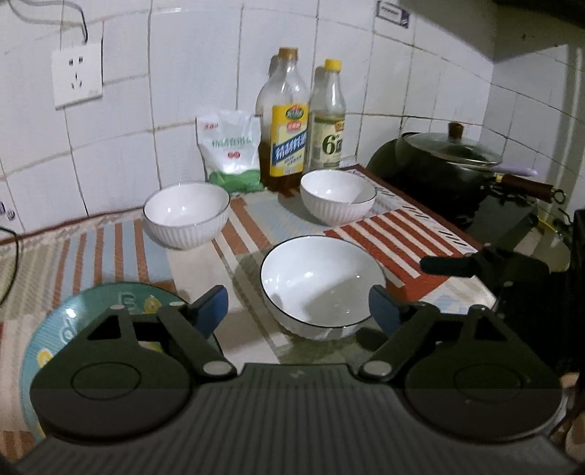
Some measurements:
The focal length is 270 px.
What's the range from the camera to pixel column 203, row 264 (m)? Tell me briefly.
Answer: The estimated depth of pixel column 203, row 264 from the camera is 0.326 m.
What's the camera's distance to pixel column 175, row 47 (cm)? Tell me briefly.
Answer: Pixel column 175, row 47 sits 32.8 cm from the camera.
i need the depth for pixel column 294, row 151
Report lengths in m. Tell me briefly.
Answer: Seen from the camera, pixel column 294, row 151 lies at a depth of 0.475 m.
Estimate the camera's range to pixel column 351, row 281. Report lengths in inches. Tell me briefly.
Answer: Pixel column 351, row 281 is at a depth of 11.5 in.
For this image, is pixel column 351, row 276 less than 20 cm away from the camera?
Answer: no
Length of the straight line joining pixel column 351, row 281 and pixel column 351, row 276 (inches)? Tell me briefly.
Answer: As the crow flies, pixel column 351, row 281 to pixel column 351, row 276 is 0.2 in.
